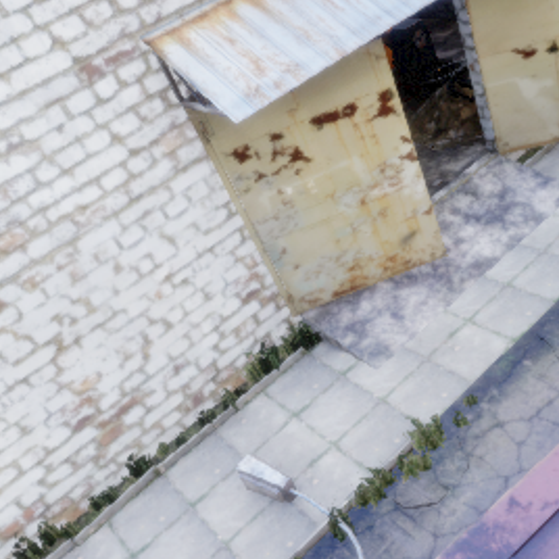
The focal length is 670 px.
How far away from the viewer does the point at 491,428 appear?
863cm

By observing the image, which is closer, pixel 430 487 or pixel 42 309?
pixel 430 487

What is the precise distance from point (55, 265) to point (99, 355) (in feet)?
4.86

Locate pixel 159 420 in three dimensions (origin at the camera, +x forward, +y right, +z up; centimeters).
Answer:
(1095, -182, -227)

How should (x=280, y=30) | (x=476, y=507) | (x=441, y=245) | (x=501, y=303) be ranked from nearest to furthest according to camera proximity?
(x=476, y=507) → (x=280, y=30) → (x=501, y=303) → (x=441, y=245)

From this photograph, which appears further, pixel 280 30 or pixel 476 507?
pixel 280 30

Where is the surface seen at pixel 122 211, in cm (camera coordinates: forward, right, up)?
(972, -207, 89)

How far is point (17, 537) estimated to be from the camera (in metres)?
10.2

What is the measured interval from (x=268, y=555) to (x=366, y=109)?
21.1 feet

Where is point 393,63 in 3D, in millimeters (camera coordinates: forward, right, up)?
(18978, 3317, 6054)

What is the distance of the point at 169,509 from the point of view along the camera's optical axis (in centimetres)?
997

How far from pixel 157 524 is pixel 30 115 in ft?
18.8

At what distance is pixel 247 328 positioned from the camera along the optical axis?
1135 centimetres

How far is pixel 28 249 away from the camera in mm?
9232

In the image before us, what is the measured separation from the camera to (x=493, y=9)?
1178cm

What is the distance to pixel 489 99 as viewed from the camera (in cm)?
1278

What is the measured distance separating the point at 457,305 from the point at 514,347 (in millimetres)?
1507

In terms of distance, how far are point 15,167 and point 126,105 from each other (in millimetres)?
1589

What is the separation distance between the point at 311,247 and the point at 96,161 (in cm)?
353

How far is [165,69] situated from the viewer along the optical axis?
30.9 ft

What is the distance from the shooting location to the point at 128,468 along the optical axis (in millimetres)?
10619

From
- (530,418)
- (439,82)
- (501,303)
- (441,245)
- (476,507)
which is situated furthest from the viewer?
(439,82)
